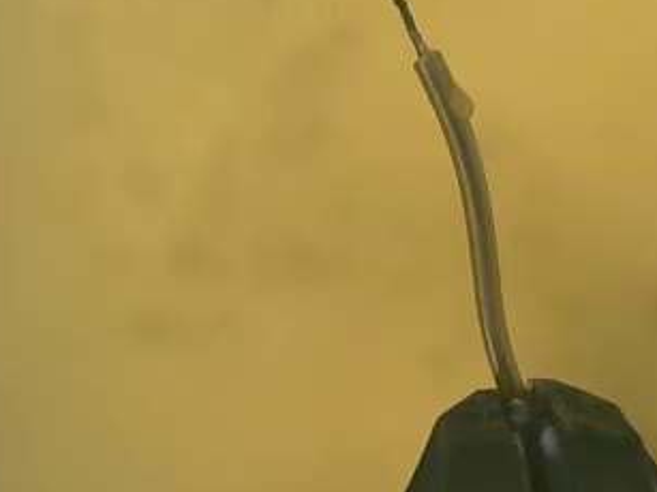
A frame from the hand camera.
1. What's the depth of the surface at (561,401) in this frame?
About 8.4 cm
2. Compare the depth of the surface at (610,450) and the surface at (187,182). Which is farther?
The surface at (187,182)
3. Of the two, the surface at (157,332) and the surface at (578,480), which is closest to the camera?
The surface at (578,480)
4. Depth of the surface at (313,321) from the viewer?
About 13.3 cm
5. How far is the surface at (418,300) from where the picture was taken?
About 12.8 cm
